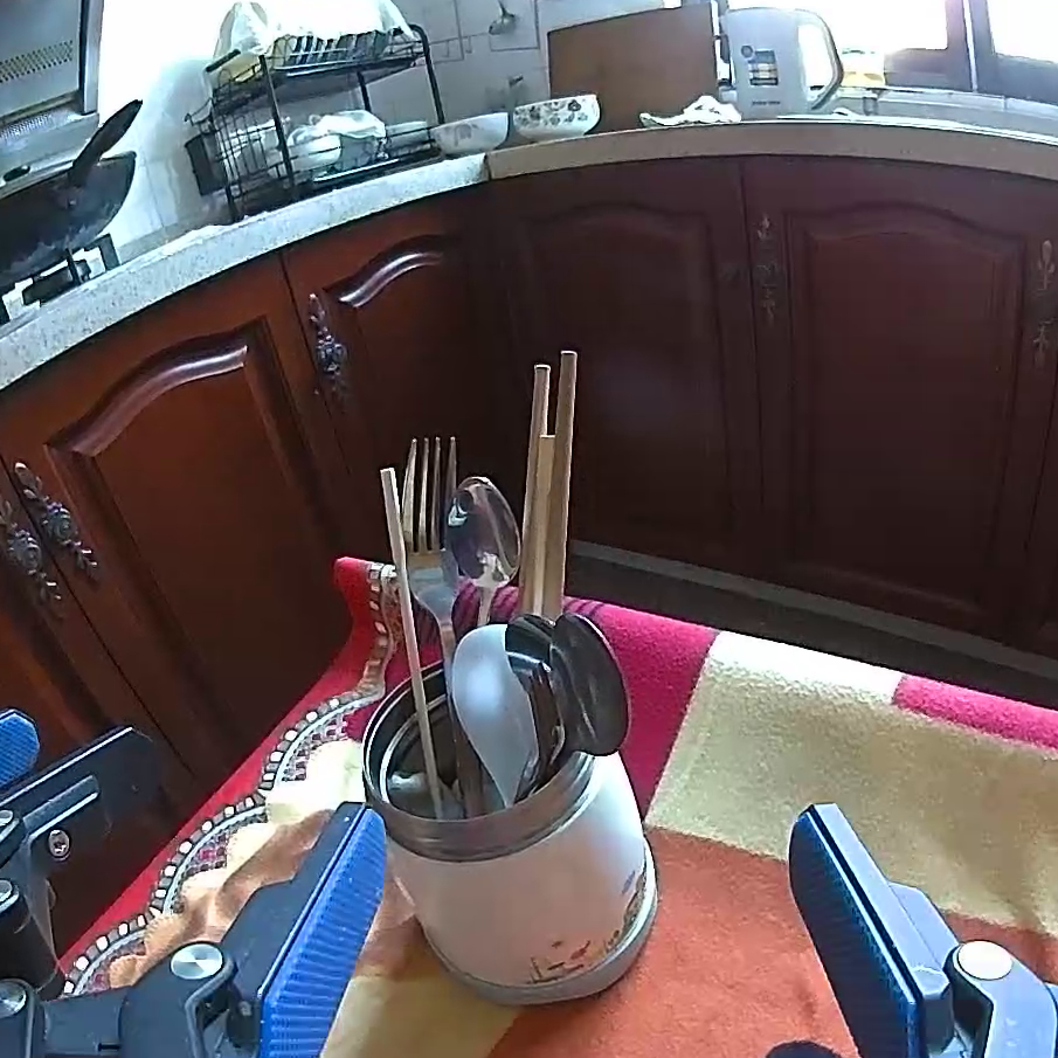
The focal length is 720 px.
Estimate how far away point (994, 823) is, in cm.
27.7
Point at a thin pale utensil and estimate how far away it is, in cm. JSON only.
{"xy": [392, 502], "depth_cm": 25.5}
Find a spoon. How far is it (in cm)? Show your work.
Location: (483, 533)
Edge pixels: (481, 477), (481, 624)
Size in pixels = 624 - 477 = 147 px
Real size ≈ 5.3 cm
Depth = focal length × real size / size in pixels = 720 × 5.3 / 147 = 26.0 cm
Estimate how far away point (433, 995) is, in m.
0.293
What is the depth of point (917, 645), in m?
1.059
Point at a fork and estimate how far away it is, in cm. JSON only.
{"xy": [424, 554], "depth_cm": 26.2}
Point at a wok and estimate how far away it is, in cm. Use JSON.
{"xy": [28, 237], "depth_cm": 57.2}
